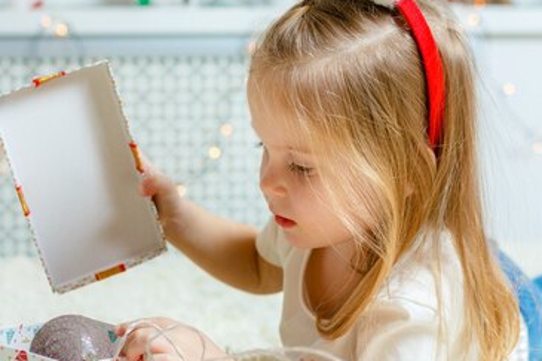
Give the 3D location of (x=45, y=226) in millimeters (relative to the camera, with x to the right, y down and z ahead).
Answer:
(-229, 47, 1150)

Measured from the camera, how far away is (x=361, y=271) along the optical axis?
1.13m

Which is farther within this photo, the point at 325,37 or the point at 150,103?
the point at 150,103

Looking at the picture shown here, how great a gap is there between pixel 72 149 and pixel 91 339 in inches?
10.1

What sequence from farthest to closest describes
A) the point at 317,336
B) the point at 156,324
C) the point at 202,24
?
the point at 202,24
the point at 317,336
the point at 156,324

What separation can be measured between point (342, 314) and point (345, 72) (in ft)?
0.78

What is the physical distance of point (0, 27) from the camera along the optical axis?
7.26 feet

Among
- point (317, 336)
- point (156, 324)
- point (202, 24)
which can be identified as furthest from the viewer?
point (202, 24)

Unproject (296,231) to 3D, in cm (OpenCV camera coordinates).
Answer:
(2, 5, 107)

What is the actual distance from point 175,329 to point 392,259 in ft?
0.71

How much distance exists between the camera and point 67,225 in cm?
116

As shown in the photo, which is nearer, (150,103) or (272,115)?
(272,115)

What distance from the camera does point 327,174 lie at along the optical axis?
104 cm

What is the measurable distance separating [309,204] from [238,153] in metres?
1.23

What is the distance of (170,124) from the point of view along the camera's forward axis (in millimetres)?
2263

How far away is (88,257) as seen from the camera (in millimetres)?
1163

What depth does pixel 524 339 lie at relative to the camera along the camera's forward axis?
1.28 m

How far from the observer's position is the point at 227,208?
7.46 ft

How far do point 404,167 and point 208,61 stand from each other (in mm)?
1224

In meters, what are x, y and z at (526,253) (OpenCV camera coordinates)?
(0.42, 0.12, 1.86)

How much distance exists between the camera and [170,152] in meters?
2.27

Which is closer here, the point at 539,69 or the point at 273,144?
the point at 273,144

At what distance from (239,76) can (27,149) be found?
115cm
